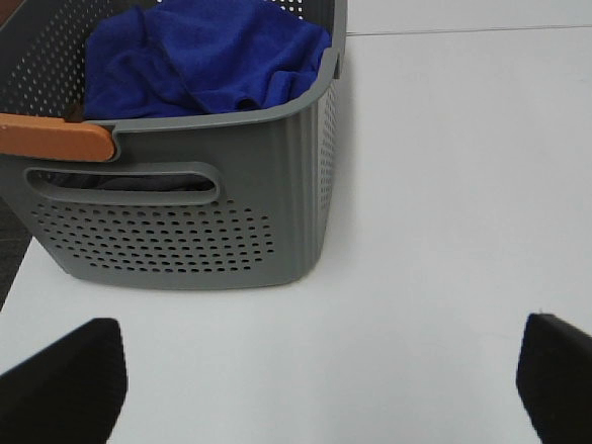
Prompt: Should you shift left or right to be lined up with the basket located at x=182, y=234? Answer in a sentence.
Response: Relative to the gripper, the basket located at x=182, y=234 is on the left.

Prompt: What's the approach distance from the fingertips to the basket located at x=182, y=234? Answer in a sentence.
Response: The basket located at x=182, y=234 lies ahead of the gripper tips, along the gripper axis, by 0.23 metres.

